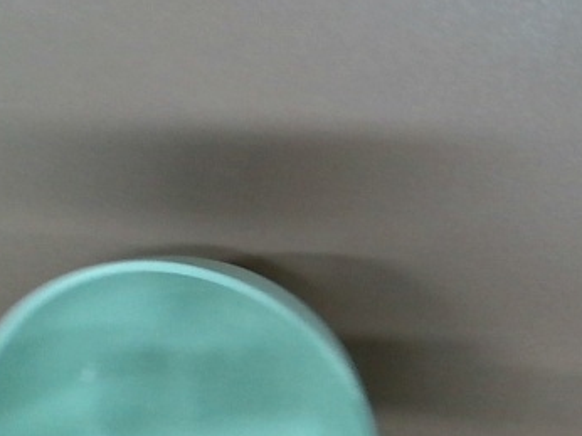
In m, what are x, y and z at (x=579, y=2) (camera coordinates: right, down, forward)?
(0.094, -0.070, 0.203)

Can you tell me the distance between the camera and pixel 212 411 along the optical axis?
256 millimetres

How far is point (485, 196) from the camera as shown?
0.730ft

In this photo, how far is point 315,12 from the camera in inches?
8.66

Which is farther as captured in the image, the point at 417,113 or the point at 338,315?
the point at 338,315

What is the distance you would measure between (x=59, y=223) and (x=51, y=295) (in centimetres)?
5.0

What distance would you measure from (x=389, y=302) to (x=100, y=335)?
0.108m

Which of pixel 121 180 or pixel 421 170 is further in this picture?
pixel 121 180

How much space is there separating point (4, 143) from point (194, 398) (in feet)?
0.389

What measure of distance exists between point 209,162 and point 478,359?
123 millimetres

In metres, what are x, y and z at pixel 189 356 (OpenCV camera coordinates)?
(-0.038, 0.053, 0.253)

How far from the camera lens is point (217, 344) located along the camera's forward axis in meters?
0.248

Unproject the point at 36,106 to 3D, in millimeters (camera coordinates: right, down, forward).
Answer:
(-91, -40, 246)

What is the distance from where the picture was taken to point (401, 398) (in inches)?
9.68

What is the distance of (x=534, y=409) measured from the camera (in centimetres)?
23.7

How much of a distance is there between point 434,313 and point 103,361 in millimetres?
126

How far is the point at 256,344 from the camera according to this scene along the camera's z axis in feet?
0.803

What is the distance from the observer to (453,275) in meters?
0.231

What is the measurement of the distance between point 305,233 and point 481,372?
0.084 meters

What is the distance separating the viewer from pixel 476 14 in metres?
0.210
